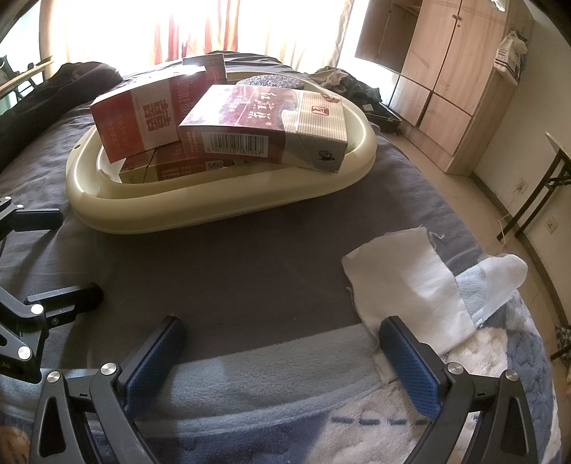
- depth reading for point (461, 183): 1347 millimetres
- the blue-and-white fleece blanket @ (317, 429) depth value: 68 millimetres
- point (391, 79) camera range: 1558 millimetres
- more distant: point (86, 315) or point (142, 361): point (86, 315)
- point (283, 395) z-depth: 82 millimetres
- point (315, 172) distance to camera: 118 millimetres
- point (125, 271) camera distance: 117 millimetres
